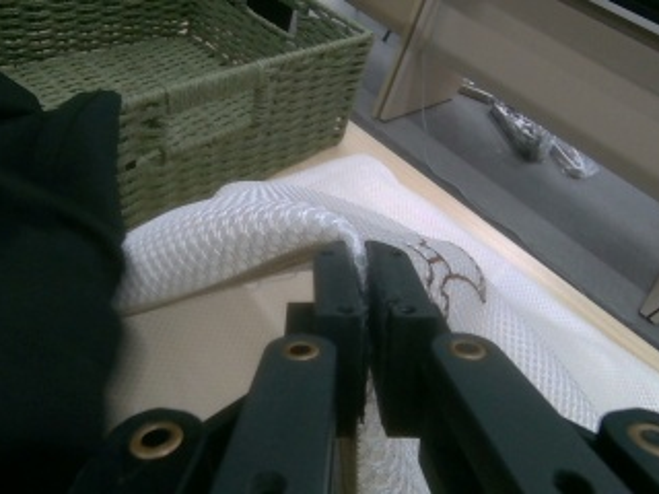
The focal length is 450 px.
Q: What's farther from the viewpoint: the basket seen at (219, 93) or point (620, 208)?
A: point (620, 208)
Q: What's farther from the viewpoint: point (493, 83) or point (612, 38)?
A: point (493, 83)
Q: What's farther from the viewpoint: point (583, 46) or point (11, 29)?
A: point (583, 46)
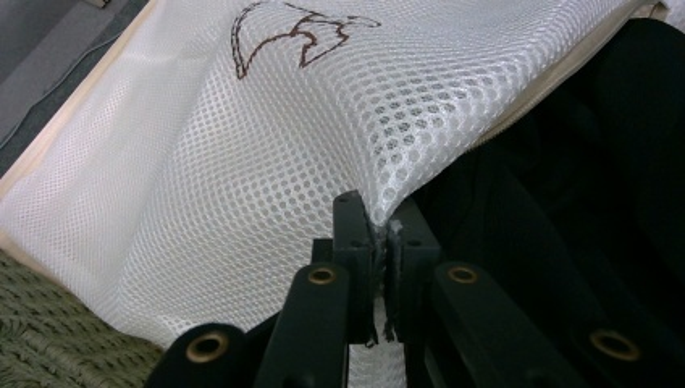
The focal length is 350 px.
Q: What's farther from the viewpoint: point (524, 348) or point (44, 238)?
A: point (44, 238)
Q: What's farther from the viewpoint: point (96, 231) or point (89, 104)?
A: point (89, 104)
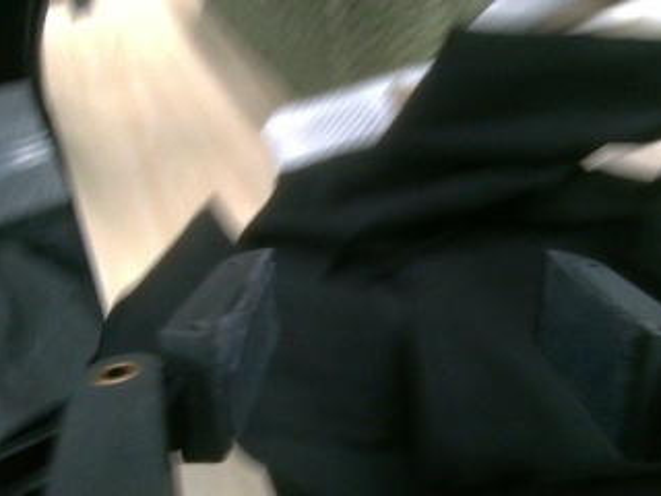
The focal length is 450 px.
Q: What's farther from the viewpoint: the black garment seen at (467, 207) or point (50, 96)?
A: point (50, 96)
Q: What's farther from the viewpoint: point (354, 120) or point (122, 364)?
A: point (354, 120)
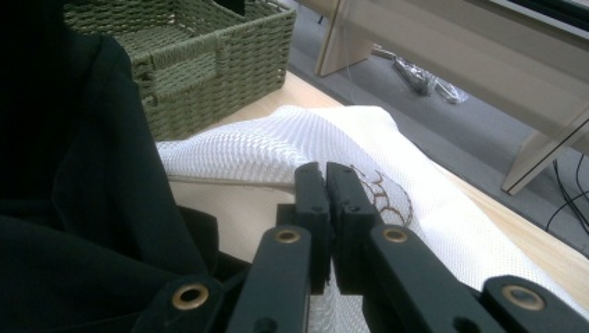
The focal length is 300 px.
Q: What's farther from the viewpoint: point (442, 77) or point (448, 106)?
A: point (448, 106)
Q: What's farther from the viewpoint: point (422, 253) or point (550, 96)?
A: point (550, 96)
